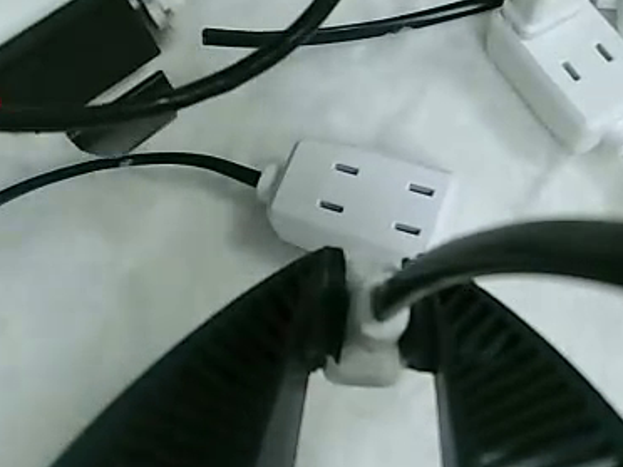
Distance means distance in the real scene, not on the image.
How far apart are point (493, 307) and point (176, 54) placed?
16.8 centimetres

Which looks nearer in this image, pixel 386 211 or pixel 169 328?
pixel 386 211

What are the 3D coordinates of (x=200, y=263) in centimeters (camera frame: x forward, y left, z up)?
(22.5, 3.2, -0.8)

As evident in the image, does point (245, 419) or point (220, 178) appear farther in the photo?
point (220, 178)

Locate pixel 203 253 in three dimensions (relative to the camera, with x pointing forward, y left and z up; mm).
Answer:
(225, 31, -6)

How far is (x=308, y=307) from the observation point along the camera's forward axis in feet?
0.40

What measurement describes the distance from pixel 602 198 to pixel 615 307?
0.03 m

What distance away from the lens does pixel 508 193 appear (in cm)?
21.7

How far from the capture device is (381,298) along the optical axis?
11.5cm

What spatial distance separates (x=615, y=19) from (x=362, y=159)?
10.0 centimetres

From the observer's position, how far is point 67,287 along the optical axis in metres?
0.23

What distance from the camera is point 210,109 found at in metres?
0.24

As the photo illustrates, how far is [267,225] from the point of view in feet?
0.74

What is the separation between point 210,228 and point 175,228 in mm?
10

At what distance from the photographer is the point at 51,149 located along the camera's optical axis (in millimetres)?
246

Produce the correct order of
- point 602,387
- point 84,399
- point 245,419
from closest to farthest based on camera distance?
1. point 245,419
2. point 602,387
3. point 84,399

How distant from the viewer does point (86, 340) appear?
0.728 feet
